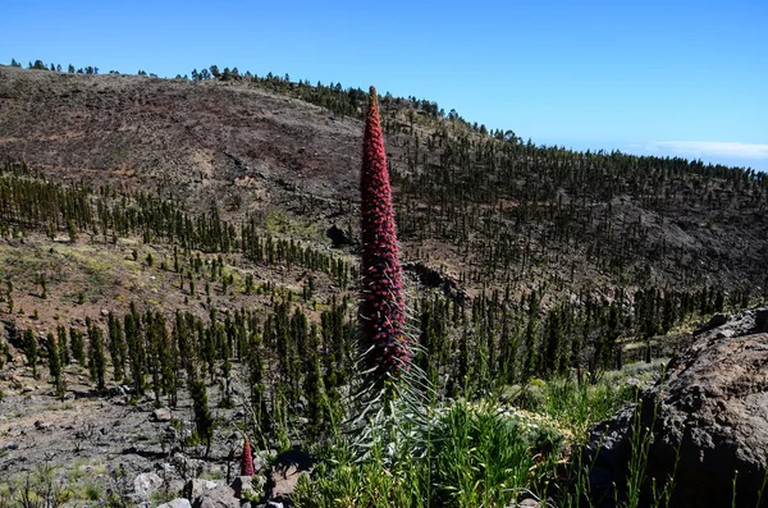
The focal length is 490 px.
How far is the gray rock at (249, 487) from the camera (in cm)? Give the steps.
Edge pixels: (230, 485), (263, 485)
Actual size ≈ 36.3 cm
Size in pixels = 263 − 230 = 33 px
Depth = focal length × actual size / size in pixels = 490 × 36.3 / 33 = 539.0 cm
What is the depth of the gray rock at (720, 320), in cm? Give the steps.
Edge pixels: (705, 324), (730, 315)
Actual size ≈ 29.4 cm
Size in pixels = √((730 − 705)² + (324 − 315)²) = 27 px
Depth = focal length × actual size / size in pixels = 490 × 29.4 / 27 = 533.6 cm
